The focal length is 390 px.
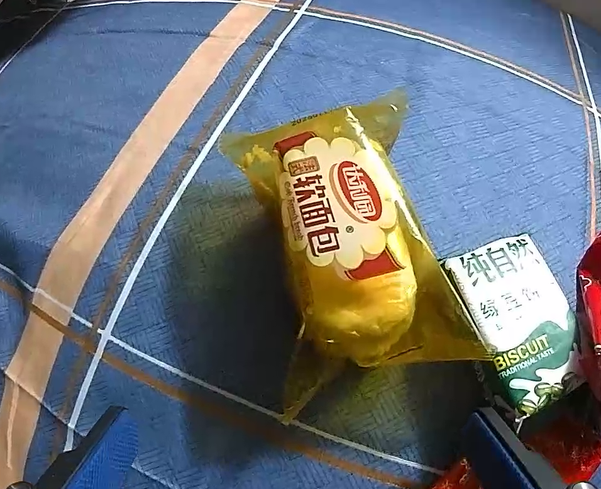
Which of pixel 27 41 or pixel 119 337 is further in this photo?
pixel 27 41

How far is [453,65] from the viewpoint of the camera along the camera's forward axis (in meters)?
0.200

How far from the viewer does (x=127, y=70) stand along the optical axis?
20.6cm

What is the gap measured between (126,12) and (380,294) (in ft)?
0.945

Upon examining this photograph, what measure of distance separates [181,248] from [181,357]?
4.5cm

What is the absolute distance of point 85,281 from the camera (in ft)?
0.488

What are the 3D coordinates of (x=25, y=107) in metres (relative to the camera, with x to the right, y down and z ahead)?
(-0.185, -0.101, 0.203)

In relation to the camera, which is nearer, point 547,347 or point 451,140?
point 547,347

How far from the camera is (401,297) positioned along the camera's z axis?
10.6 centimetres

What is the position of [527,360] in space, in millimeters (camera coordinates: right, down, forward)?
(72, 34, 103)

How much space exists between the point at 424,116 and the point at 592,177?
0.102 meters

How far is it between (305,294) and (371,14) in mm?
209

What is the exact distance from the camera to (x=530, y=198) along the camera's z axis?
0.162 m

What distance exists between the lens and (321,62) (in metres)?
0.200

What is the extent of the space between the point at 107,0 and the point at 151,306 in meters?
0.287

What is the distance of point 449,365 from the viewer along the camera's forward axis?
0.433ft

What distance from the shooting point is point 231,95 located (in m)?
0.190

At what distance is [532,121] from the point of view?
0.598 feet

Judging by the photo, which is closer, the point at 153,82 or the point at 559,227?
the point at 559,227

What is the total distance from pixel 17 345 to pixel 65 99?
15.4cm

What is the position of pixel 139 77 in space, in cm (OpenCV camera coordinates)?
(-9.5, -10.3, 20.2)

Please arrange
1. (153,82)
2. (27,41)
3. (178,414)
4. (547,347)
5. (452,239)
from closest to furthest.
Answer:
(547,347) < (178,414) < (452,239) < (153,82) < (27,41)

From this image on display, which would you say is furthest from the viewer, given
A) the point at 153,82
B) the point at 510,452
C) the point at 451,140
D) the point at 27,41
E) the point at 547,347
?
the point at 27,41
